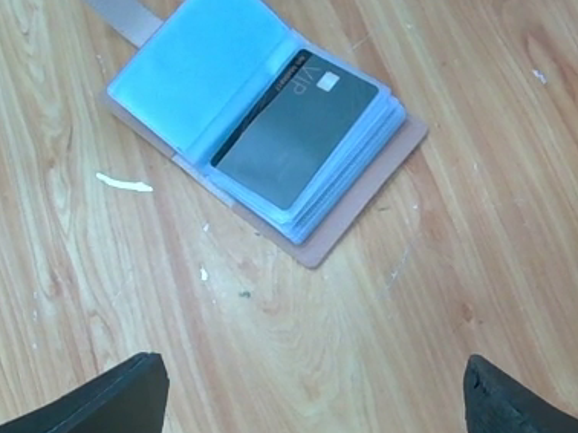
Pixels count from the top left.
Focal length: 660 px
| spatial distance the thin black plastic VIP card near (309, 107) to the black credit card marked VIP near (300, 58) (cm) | 3.3 |
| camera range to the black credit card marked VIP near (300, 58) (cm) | 36.5 |
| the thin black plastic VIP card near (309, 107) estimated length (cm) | 8.3 |
